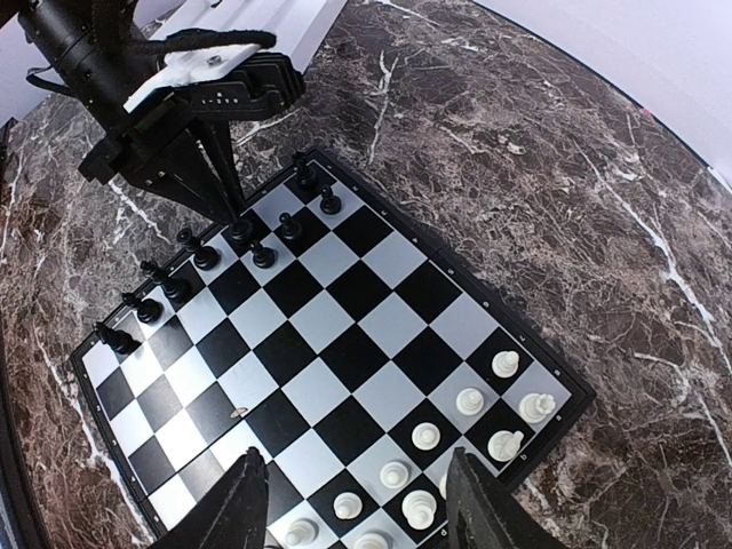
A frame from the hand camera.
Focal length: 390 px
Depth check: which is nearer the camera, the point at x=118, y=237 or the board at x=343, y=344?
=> The board at x=343, y=344
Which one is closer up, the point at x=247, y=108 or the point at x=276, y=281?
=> The point at x=247, y=108
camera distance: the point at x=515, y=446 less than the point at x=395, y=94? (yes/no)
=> Yes
